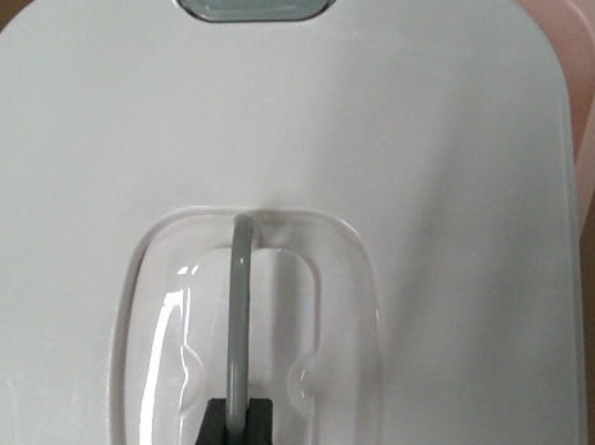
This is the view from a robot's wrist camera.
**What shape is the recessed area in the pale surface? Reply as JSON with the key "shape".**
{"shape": "rounded rectangle"}

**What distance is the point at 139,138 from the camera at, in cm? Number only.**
20.2

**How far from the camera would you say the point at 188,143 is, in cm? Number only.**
20.3

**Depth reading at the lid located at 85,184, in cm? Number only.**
19.8

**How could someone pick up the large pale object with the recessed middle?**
Grip the raised grey bar over the recess and lift gently, keeping it level.

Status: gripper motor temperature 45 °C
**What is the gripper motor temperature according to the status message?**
The gripper motor temperature is 45 °C.

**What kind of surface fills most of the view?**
Smooth, pale plastic

